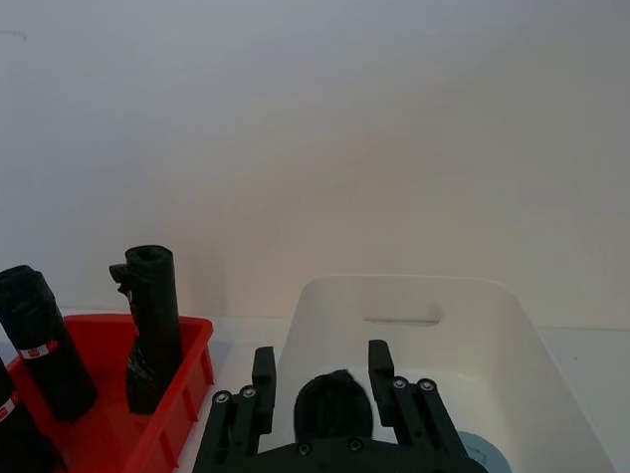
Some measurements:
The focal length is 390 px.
I'm wondering how far point <459, 113> is from point <589, 182>.
A: 5.9 inches B: 12.8 inches C: 8.7 inches D: 4.0 inches
A
What's the distance from my viewpoint to point <600, 105>?
A: 25.6 inches B: 7.5 inches C: 13.9 inches D: 47.3 inches
C
distance from camera to point <261, 25>?
A: 7.6 inches B: 4.1 inches C: 14.3 inches
C
Depth of point <589, 182> from the viewer?
A: 7.6 inches B: 15.2 inches
B
Along the viewing direction, how far away is point <235, 70>?
A: 7.7 inches B: 30.0 inches C: 15.2 inches
C
How far does point <188, 340> lie from the point of view of this shot?
A: 25.9 inches B: 16.0 inches C: 41.8 inches
B
is point <459, 113> closer than 25 inches to the camera
A: Yes B: No
A
